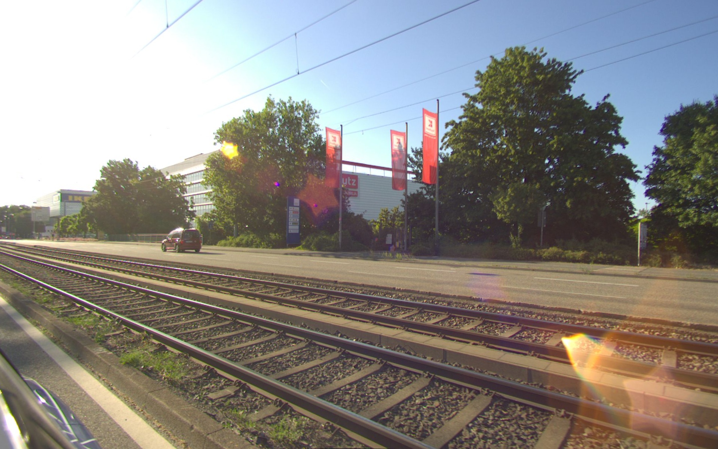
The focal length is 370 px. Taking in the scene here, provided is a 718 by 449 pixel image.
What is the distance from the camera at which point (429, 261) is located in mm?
21115

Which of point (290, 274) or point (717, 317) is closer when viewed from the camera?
point (717, 317)

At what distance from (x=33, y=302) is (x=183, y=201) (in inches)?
2697

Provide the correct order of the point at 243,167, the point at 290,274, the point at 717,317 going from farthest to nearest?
the point at 243,167, the point at 290,274, the point at 717,317

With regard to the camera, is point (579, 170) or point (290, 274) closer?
point (290, 274)

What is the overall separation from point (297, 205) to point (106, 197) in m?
54.4

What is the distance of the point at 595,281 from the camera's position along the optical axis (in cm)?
1295

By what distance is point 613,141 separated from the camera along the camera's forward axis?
2243 cm

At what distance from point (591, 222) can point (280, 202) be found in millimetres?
30295

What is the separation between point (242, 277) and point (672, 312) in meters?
11.9

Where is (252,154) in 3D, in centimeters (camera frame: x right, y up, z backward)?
(-894, 593, -3324)

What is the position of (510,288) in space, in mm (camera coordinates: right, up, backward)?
(4538, -1838, -10806)

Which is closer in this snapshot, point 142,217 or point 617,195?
point 617,195

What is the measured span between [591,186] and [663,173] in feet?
10.7

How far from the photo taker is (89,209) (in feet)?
230

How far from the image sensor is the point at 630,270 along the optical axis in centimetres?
1543

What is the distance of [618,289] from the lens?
10.7 m

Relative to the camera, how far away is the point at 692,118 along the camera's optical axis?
19.6m

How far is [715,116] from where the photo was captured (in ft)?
62.8

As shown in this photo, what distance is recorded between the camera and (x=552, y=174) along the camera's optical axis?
2337 cm

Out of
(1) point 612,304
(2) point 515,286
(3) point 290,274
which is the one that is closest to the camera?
(1) point 612,304

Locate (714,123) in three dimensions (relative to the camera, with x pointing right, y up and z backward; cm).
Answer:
(1799, 485, -1860)

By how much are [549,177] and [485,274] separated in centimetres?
1159
